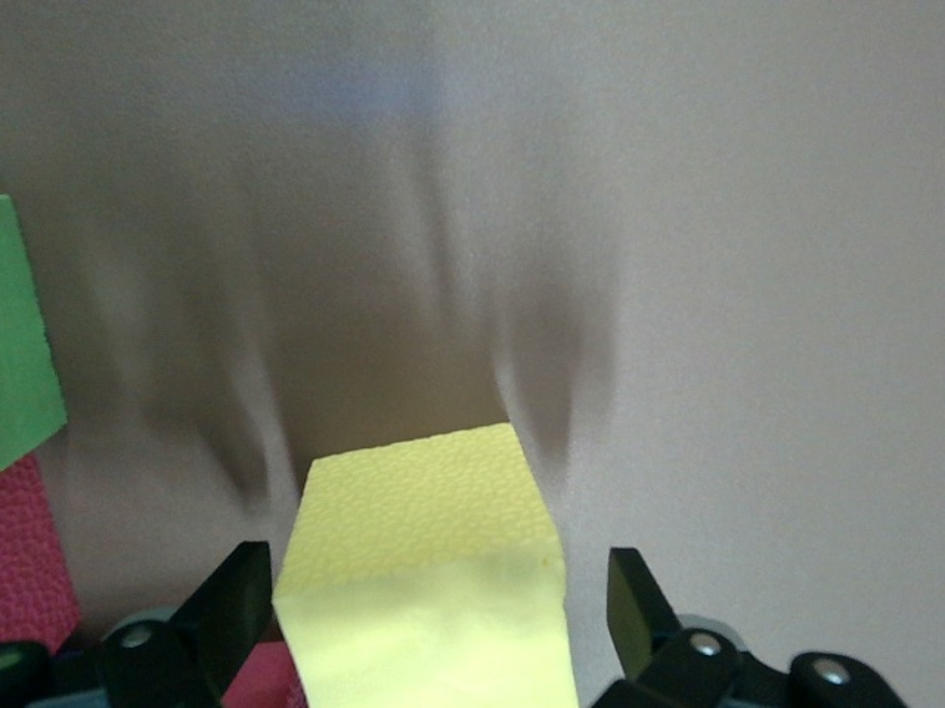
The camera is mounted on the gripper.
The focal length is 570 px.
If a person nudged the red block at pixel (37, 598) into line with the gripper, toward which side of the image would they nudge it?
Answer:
right
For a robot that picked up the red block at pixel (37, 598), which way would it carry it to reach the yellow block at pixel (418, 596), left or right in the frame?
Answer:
right
